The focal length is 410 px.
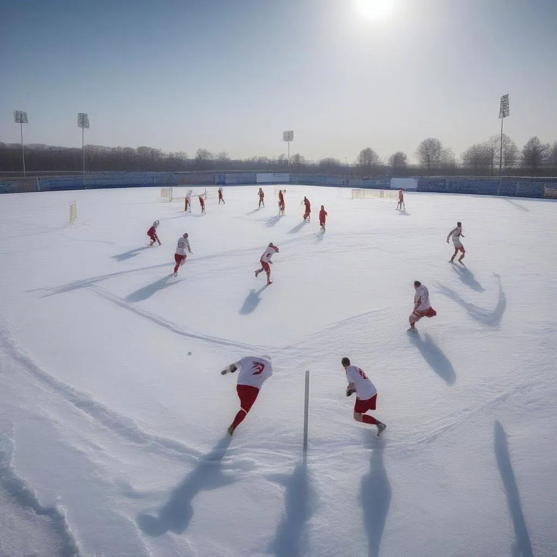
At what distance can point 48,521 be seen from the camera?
386cm

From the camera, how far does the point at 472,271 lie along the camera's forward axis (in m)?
12.9

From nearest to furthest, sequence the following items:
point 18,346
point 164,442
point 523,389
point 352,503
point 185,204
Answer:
point 352,503, point 164,442, point 523,389, point 18,346, point 185,204

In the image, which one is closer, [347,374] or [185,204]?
[347,374]

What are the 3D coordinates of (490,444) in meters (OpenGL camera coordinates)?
(2.59, -2.02, -4.98)

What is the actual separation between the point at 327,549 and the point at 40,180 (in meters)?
50.7

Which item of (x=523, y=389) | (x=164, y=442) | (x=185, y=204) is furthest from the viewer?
(x=185, y=204)

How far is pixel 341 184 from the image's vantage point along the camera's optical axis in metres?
55.8

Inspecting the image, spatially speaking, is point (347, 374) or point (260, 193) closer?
point (347, 374)

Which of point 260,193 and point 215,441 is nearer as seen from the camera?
point 215,441

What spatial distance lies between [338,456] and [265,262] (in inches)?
287

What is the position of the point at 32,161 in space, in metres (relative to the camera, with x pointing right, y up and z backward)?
(-46.22, 21.91, -76.81)

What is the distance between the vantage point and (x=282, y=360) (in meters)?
7.15

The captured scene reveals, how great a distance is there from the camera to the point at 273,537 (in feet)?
12.3

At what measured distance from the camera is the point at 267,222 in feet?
76.7

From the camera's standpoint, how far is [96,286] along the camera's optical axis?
1143 cm

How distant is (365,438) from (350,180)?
52.7 metres

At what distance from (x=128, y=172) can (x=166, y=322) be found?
68308 millimetres

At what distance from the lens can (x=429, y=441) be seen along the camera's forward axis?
504cm

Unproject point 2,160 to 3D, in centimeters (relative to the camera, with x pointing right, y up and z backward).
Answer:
(-5044, 2162, -7475)

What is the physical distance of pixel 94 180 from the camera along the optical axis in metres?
50.1

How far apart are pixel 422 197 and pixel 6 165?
72.3m

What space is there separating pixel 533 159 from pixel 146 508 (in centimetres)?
7533
